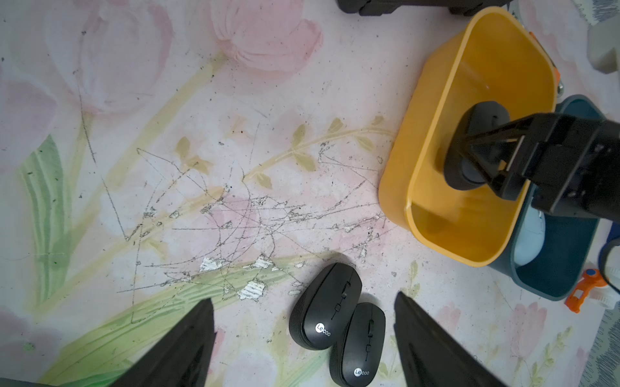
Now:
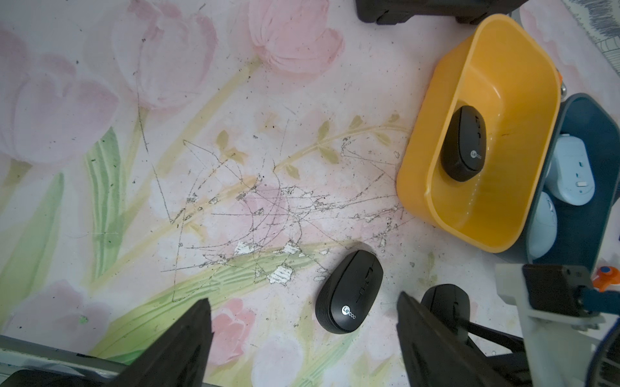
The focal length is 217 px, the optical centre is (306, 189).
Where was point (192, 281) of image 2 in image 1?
[153, 301]
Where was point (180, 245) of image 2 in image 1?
[138, 263]
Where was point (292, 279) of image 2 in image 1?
[265, 294]
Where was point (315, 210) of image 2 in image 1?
[290, 221]
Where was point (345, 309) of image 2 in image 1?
[319, 326]
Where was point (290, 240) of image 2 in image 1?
[261, 254]
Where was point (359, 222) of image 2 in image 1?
[337, 233]
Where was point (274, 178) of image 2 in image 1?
[244, 188]
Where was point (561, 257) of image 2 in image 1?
[547, 265]
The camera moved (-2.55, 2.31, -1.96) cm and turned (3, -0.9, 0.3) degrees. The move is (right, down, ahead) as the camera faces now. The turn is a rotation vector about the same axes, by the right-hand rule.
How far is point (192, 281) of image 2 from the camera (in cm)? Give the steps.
In image 1: (153, 301)
Lens distortion: small, but non-square pixels can throw off triangulation
Estimated depth ≈ 22.3 cm
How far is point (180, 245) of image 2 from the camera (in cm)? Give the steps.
In image 1: (138, 263)
Lens distortion: small
With the camera's turn undone = (138, 263) rotated by (-3, 0.9, -0.3) degrees = (141, 276)
Shift in x = 141 - 180 = -39 px
Pixels from centre = 141 - 306 = -165 px
Depth = (focal length · move right - pixels from centre · move ahead) / shift = (217 · (-2.55) - (-165) · (-1.96)) / (-39) = (-553.35 - 323.4) / (-39) = -876.75 / (-39) = 22.5 cm
